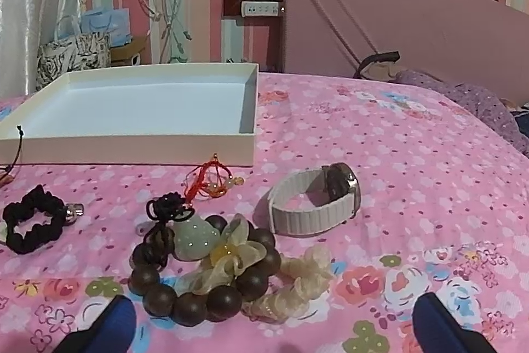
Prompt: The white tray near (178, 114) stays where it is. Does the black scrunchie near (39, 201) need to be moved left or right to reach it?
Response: Right

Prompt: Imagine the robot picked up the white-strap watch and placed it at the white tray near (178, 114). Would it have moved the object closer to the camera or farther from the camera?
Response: Farther

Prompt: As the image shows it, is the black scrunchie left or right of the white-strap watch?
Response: Left

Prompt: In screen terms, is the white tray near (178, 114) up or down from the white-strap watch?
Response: Up

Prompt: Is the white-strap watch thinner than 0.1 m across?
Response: Yes

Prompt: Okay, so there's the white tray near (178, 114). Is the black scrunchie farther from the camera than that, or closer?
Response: Closer

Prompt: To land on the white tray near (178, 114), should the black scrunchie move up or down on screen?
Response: Up

